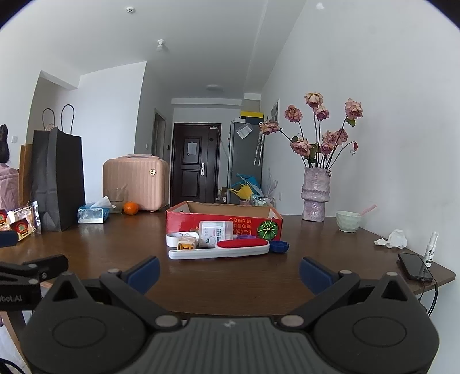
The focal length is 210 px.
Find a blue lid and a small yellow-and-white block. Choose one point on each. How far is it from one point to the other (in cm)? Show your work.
Blue lid: at (279, 246), depth ≈ 48.6 cm
Small yellow-and-white block: at (187, 245), depth ≈ 44.9 cm
Offset in the image plane ≈ 20.7 cm
Depth offset = 48.6 - 44.9 = 3.7 cm
Total distance = √(offset in the image plane² + depth offset²) = √(20.7² + 3.7²) = 21.0 cm
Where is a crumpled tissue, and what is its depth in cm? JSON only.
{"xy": [394, 239], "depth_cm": 51.5}
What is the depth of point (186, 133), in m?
4.893
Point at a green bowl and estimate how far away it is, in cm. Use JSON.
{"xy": [348, 221], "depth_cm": 69.5}
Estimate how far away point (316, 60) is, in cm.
117.8
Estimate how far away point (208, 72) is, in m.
3.099
